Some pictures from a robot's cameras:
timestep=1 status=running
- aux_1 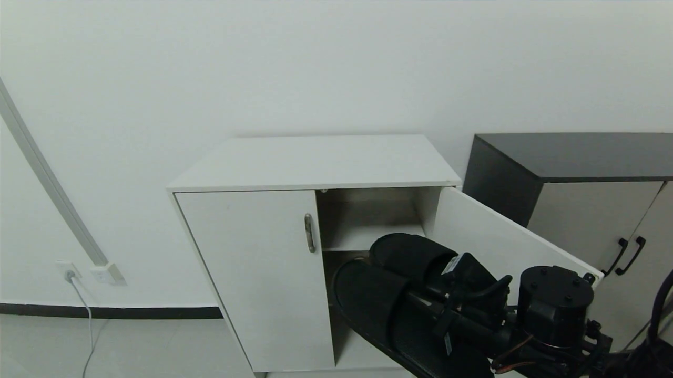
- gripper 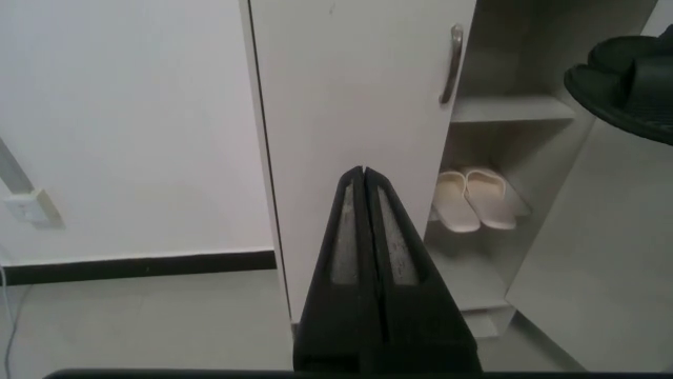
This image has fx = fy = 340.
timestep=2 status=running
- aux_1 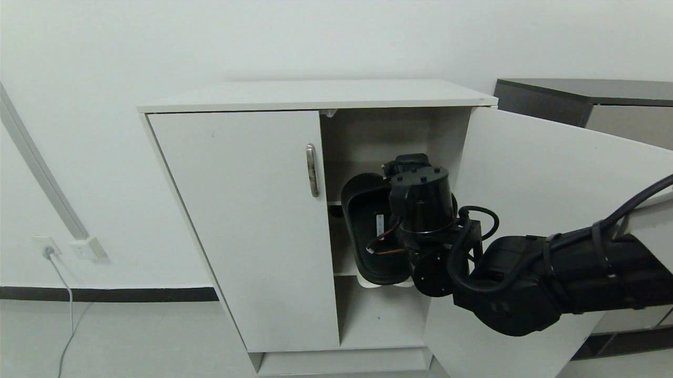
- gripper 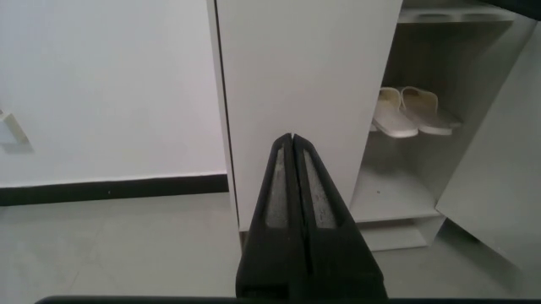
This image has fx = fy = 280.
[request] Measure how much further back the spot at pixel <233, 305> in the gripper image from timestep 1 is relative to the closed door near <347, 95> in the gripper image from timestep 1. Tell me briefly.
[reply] 46.6 cm.
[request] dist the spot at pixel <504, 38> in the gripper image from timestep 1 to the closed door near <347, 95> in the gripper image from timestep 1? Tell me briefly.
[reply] About 43.4 cm apart.
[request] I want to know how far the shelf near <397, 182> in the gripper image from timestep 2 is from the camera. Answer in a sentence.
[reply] That's 70.6 cm.
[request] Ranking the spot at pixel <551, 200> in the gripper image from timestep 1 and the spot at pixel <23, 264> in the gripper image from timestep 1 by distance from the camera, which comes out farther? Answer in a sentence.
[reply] That's the spot at pixel <23, 264> in the gripper image from timestep 1.
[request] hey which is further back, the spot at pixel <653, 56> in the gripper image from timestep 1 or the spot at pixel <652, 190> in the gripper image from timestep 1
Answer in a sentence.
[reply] The farther one is the spot at pixel <652, 190> in the gripper image from timestep 1.
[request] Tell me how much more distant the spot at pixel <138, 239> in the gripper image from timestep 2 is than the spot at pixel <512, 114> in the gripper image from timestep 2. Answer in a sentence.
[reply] Depth difference is 28.4 cm.
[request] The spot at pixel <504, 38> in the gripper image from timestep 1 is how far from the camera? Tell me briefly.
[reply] Close to 65.3 cm.
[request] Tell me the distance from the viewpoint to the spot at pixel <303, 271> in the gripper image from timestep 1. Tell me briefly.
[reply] 58.1 cm from the camera.
